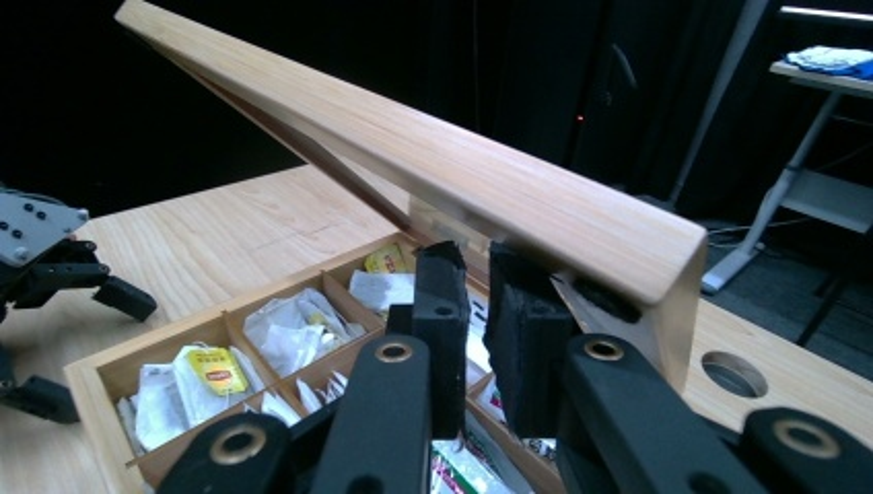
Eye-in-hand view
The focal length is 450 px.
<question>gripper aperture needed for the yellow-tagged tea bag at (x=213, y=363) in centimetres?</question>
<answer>2.1</answer>
